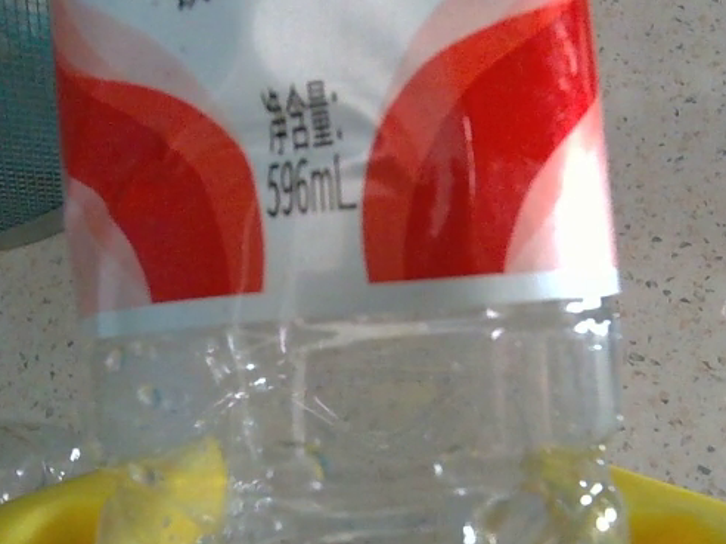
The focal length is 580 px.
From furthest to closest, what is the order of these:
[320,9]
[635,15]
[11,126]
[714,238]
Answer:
[635,15] → [714,238] → [11,126] → [320,9]

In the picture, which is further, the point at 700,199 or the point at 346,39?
the point at 700,199

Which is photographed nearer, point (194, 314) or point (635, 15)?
point (194, 314)

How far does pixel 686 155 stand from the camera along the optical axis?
22.6 centimetres

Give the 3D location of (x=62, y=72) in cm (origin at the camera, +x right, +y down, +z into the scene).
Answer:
(-2.7, -1.8, 5.2)

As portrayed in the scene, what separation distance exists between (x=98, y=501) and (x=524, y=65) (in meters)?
0.069

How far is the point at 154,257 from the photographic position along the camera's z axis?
0.047m

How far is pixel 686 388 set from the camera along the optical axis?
7.87 inches

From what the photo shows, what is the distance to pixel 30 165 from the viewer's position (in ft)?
0.699

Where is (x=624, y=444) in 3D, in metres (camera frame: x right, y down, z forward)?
(0.090, 0.059, 0.196)

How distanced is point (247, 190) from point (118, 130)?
13 millimetres

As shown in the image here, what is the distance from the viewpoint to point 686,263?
21.3 cm

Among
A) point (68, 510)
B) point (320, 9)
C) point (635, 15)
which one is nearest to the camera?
point (320, 9)

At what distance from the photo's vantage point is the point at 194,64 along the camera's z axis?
0.045 meters

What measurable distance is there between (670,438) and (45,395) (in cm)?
23.5

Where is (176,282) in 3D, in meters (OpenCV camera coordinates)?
(-0.015, 0.001, 0.046)

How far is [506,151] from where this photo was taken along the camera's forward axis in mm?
45

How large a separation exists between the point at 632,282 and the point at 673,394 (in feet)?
0.138

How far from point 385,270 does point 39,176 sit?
0.219 metres

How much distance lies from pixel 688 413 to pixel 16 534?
0.665 feet

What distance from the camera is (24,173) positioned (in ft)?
0.705

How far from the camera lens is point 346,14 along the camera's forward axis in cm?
4.3

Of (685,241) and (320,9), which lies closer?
(320,9)
